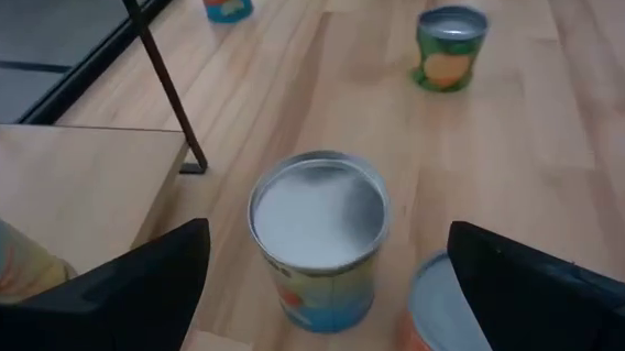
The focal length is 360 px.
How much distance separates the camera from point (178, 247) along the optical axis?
8.3 centimetres

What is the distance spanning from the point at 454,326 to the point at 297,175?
0.354 feet

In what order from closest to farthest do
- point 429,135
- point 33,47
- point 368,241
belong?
point 368,241 < point 429,135 < point 33,47

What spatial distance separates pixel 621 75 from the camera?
1.161ft

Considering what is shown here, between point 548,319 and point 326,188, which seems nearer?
point 548,319

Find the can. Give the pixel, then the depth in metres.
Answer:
[319, 241], 0.162 metres

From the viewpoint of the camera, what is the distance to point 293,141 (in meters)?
0.336

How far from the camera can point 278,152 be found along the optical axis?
1.075ft

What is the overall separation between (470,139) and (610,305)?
0.914 feet

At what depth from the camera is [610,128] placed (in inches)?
12.28

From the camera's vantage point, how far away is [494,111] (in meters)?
0.337

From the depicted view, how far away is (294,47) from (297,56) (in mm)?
20

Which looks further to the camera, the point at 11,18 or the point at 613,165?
the point at 11,18

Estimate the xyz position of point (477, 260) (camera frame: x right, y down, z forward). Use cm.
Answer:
(4.3, 2.2, 9.3)

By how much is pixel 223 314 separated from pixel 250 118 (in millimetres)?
196

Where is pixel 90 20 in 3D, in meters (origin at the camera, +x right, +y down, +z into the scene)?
(-1.590, -1.112, 2.507)

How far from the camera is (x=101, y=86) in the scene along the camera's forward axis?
42.2 cm

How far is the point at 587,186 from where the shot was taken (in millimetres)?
277
